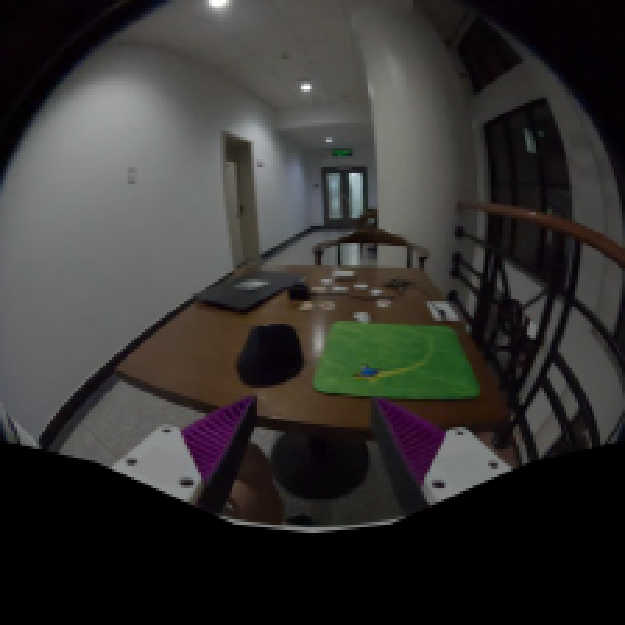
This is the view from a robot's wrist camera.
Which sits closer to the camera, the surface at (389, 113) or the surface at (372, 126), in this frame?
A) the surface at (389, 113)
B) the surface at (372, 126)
A)
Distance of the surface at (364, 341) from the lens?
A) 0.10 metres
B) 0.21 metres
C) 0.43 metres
C)
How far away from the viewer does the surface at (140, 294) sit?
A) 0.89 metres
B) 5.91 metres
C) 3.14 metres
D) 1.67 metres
D)
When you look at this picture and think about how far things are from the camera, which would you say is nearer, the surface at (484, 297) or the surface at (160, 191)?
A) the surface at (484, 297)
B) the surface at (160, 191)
A)
